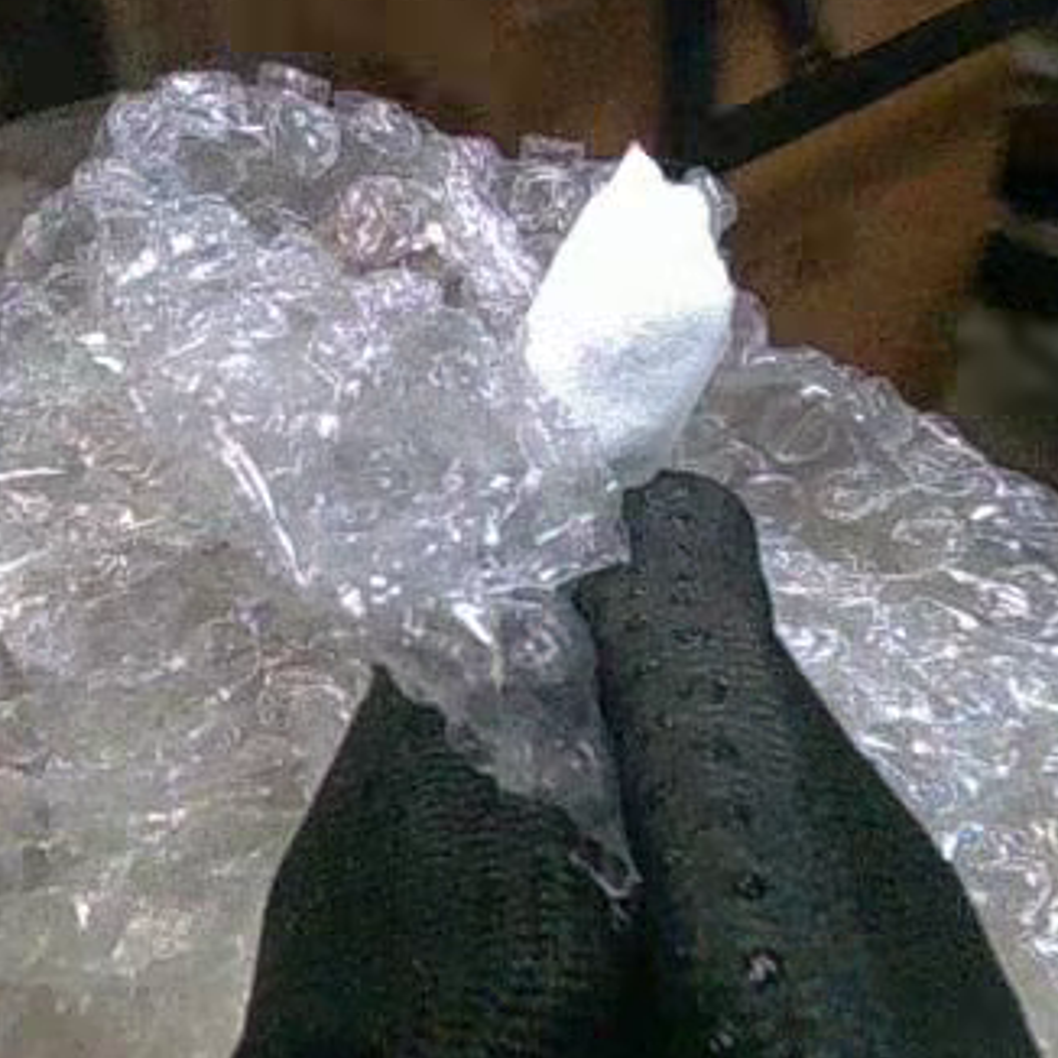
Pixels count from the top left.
How far should the jaws open to grab the small white scrap near (627, 319)?
Answer:
1.3 centimetres
If I'm looking through this camera, how far away is the small white scrap near (627, 319)?
Answer:
8.5 centimetres
